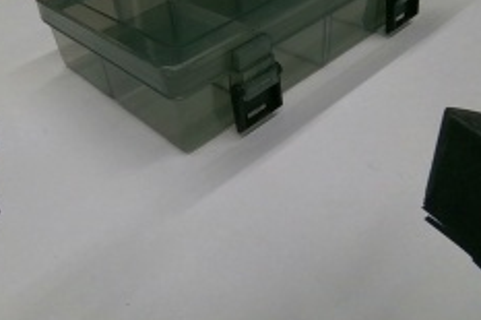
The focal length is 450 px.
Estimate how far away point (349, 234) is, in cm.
15.9
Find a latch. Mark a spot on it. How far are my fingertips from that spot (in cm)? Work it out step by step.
Where the fingertips would meet: pixel (217, 131), depth ≈ 11.2 cm
Latch: pixel (254, 77), depth ≈ 19.3 cm
Forward = object depth - fingertip depth = 19.3 - 11.2 = 8.1 cm
Right of the fingertips ≈ 2.3 cm
Down from the fingertips ≈ -2.2 cm
Distance = √(forward² + right² + down²) = √(8.1² + 2.3² + (-2.2)²) = 8.7 cm
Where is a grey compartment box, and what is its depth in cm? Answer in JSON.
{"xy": [201, 46], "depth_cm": 18.7}
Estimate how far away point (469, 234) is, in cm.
8.2
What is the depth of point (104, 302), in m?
0.15
